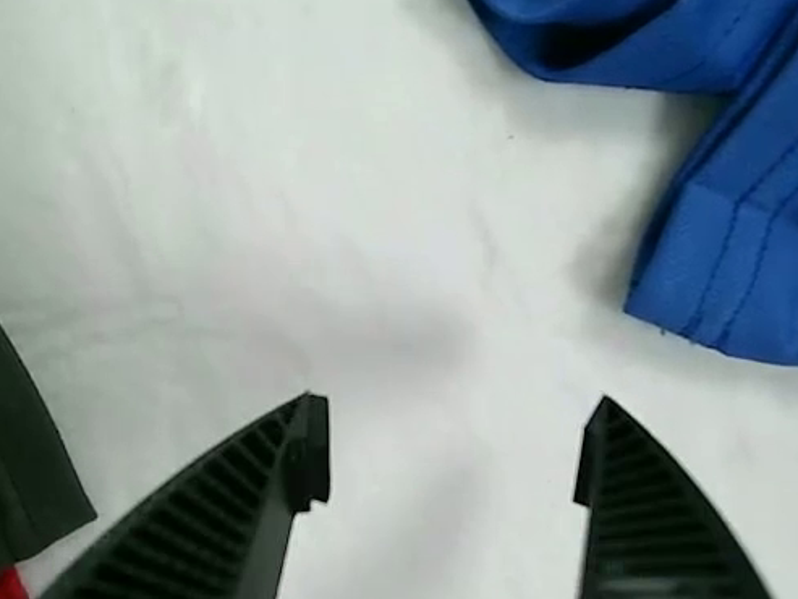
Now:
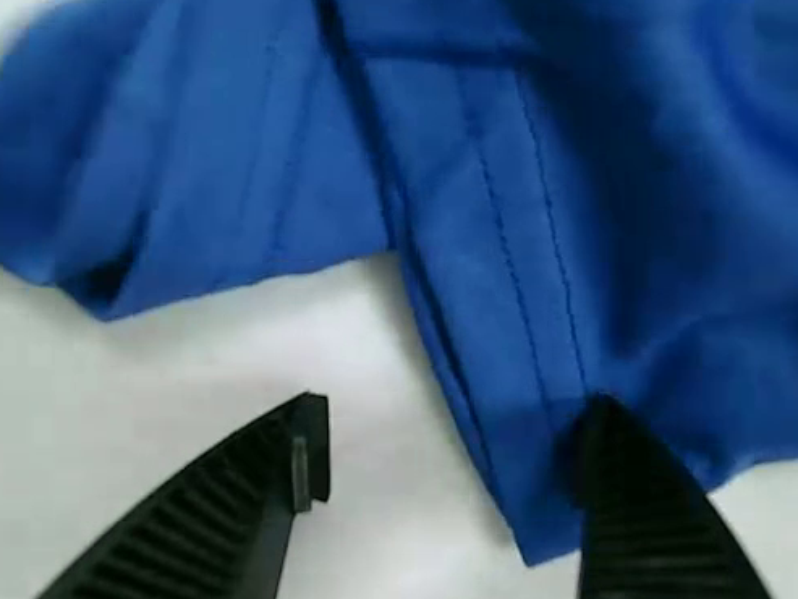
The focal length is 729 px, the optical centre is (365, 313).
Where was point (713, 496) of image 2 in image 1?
out of view
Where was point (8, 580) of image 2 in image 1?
[310, 285]
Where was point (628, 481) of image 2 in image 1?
on the gripper
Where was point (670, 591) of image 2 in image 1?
on the gripper
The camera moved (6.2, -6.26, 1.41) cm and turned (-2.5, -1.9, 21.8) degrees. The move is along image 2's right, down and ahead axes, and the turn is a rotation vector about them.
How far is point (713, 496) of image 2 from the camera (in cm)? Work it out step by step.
Same point in image 1: out of view, so can't triangulate
Estimated depth: about 12.9 cm
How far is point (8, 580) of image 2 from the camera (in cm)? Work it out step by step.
Same point in image 1: (310, 285)
Lens distortion: small
With the camera's turn undone = (310, 285) rotated by (2.5, 1.9, -21.8) degrees = (321, 272)
Parallax in x = 321 - 8 = 313 px
Pixels from centre = 321 - 365 = -44 px
Depth = (focal length * move right - pixels from centre * move ahead) / parallax = (729 * 6.2 - (-44) * 1.41) / 313 = (4519.8 - (-62.04)) / 313 = 4581.84 / 313 = 14.6 cm
